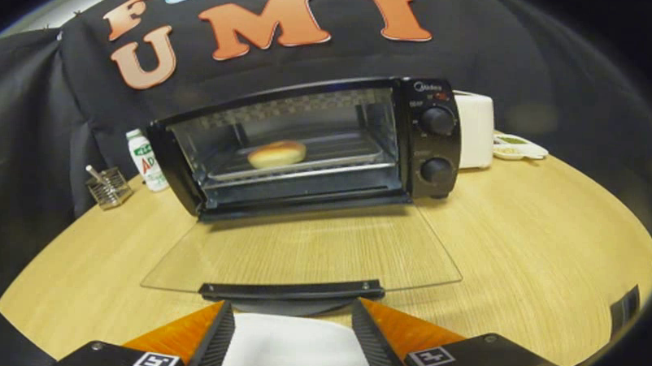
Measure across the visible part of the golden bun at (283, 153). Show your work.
Actual size ≈ 7.9 cm
Endpoints: (247, 158), (306, 150)
Size in the image = √((306 - 247)² + (158 - 150)²) = 60 px
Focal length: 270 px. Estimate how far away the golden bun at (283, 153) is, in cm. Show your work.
Distance = focal length · actual size / size in the image = 270 · 7.9 / 60 = 35.5 cm
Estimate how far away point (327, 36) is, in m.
0.55
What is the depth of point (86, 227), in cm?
53.2
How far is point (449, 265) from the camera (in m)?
0.21
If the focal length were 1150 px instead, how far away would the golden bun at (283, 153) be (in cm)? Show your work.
Distance = focal length · actual size / size in the image = 1150 · 7.9 / 60 = 151.4 cm
